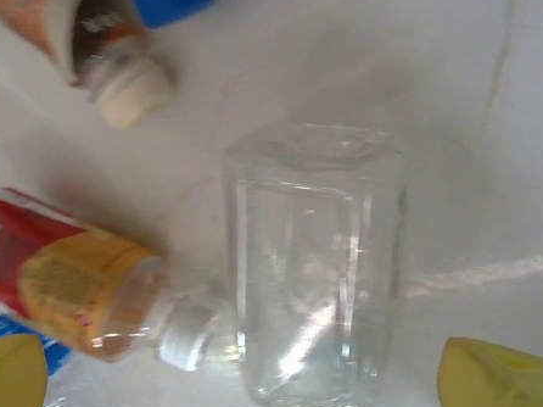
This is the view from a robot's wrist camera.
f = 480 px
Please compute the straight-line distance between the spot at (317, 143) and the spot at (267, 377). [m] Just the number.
0.09
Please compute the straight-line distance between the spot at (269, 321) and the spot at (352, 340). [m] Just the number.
0.03
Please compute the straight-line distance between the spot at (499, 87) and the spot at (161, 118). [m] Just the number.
0.14
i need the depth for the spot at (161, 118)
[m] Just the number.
0.22
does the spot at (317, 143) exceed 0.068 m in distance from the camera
Yes.
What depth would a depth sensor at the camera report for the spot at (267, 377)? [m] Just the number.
0.18
